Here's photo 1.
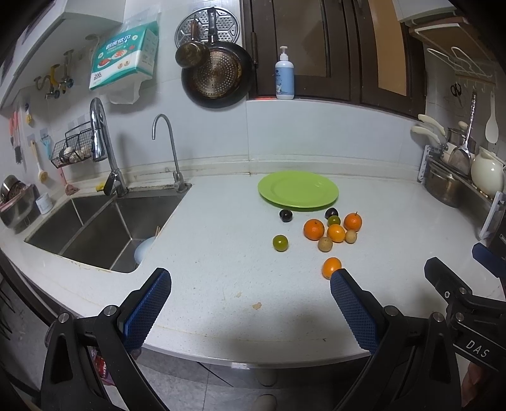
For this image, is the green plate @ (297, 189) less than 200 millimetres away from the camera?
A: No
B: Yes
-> A
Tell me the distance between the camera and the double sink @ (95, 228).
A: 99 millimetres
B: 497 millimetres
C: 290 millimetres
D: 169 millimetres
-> B
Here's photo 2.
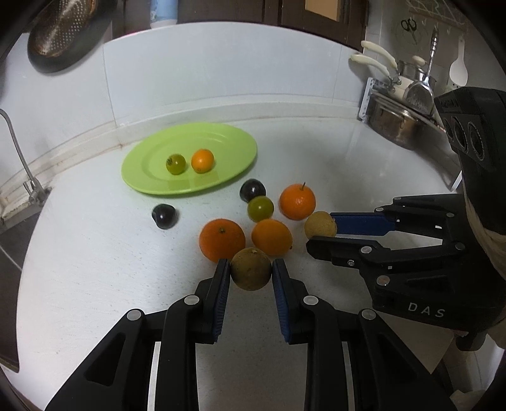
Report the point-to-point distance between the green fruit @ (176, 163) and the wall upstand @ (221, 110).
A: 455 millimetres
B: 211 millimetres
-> B
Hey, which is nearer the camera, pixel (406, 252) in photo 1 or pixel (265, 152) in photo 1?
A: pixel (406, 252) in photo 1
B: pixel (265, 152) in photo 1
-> A
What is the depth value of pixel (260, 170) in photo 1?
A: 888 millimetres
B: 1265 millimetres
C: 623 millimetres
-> C
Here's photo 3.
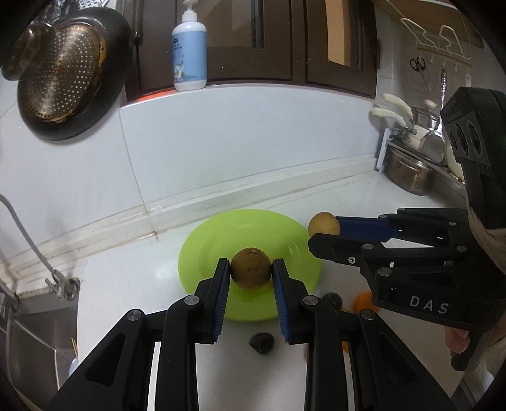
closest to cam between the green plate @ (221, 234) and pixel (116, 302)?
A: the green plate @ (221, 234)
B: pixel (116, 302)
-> B
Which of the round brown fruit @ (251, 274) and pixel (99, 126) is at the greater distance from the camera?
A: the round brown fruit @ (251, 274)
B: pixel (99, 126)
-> B
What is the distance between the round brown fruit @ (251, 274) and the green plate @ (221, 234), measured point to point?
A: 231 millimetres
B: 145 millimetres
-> A
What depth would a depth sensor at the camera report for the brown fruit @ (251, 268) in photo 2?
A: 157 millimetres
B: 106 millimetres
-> B
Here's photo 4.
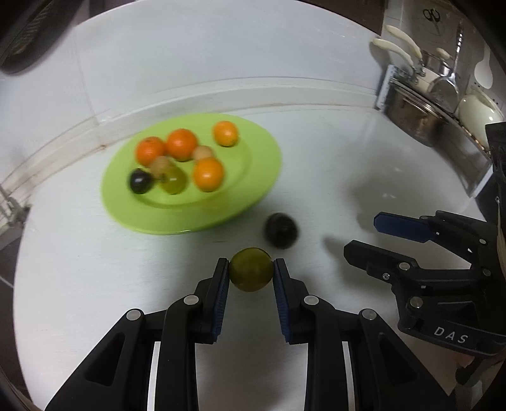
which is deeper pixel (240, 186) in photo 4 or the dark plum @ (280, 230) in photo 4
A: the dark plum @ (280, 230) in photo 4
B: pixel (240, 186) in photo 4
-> B
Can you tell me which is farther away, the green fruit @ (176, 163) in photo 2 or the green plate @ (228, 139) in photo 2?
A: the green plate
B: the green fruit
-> A
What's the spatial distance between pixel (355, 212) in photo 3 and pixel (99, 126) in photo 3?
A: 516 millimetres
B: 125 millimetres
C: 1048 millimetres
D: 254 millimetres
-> A
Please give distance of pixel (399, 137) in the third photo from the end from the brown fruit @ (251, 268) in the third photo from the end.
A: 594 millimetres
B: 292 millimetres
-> A
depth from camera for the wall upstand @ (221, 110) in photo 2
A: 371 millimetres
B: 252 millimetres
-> A
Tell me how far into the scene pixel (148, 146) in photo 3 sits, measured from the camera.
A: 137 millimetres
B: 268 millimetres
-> B
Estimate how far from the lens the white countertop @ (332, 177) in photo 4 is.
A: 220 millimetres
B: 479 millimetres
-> A
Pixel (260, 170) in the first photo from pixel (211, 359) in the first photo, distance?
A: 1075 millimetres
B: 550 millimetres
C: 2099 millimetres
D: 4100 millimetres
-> B
